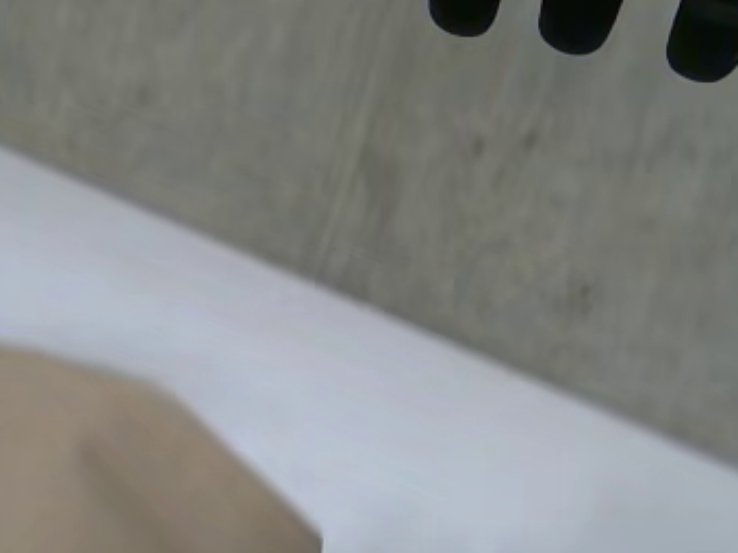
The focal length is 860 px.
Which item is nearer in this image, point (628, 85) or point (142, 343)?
point (142, 343)

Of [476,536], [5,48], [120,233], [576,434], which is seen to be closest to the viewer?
[476,536]

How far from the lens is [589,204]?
0.632 metres

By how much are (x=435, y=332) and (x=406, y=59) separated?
0.699 feet

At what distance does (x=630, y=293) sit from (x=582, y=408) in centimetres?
9.0

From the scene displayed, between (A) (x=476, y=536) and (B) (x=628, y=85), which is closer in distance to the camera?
(A) (x=476, y=536)

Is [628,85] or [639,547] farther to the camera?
[628,85]

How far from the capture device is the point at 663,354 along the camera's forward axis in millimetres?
624

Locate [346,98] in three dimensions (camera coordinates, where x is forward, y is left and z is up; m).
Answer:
(0.694, 0.019, 0.141)

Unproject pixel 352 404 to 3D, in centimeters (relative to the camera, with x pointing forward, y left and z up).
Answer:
(50.1, 1.0, -7.6)

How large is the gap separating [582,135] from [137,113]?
1.286 feet

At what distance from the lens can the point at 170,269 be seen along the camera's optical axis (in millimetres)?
635

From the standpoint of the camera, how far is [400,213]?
690 millimetres

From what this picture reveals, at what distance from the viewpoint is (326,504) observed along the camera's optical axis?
1.259 feet

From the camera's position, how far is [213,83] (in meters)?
0.739

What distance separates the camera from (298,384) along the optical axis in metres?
0.504

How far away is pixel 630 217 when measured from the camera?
2.039ft

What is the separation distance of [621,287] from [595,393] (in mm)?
82

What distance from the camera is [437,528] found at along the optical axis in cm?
39.4

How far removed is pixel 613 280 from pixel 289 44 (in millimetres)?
316

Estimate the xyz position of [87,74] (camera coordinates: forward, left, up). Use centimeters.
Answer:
(79.0, 26.1, 18.7)

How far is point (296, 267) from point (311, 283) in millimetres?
21

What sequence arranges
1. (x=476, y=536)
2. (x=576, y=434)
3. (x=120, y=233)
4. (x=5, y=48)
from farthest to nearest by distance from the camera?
(x=5, y=48)
(x=120, y=233)
(x=576, y=434)
(x=476, y=536)
